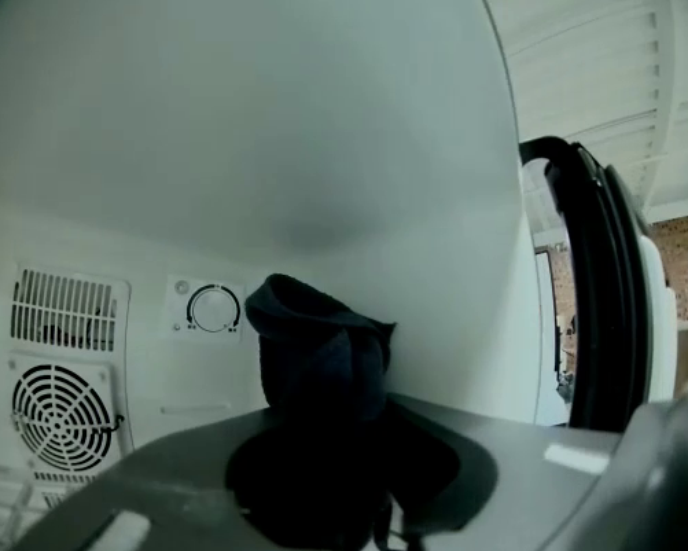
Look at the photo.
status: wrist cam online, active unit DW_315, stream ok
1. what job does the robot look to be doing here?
Handling a dark cloth
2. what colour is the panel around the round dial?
White
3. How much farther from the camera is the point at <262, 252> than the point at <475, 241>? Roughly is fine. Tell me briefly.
That's about 78 mm.
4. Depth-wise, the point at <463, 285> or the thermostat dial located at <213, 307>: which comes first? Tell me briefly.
The point at <463, 285> is in front.
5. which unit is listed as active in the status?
The active unit is DW_315.
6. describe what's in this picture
A wrist-camera view inside a white appliance-like compartment with a fan grille, a vent and a round dial on the back wall, a dark cloth-like item in front of the gripper, and an open door on the right.
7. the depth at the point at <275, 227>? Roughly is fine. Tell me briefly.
126 mm from the camera.
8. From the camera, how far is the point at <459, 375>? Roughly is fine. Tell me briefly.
It's 77 mm away.
